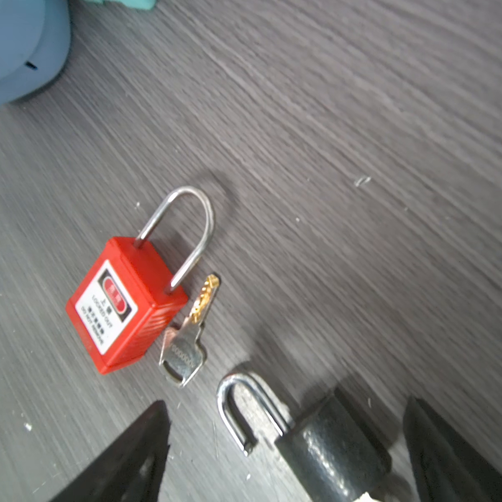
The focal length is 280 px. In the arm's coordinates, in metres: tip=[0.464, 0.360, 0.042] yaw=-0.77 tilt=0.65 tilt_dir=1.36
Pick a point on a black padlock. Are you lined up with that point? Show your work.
Black padlock: pixel (333, 452)
Going straight down, the gripper lands at: (304, 391)
Error right in the picture ≈ 0.015 m
Error up in the picture ≈ -0.014 m
Picture right, in the arm's axes = (cos(yaw), sin(yaw)) = (cos(-0.77), sin(-0.77)) = (0.718, -0.696)
Picture up, in the arm's axes = (-sin(yaw), cos(yaw)) = (0.696, 0.718)
Move = error right × picture right + error up × picture up = 0.015 × (0.718, -0.696) + (-0.014) × (0.696, 0.718) = (0.001, -0.020) m
Target = tip + move = (0.464, 0.360) + (0.001, -0.020) = (0.465, 0.340) m
Length of the move = √(0.001² + (-0.020)²) = 0.02002 m
Lined up (within 0.02 m)? 0.02002 ≥ 0.02, so no
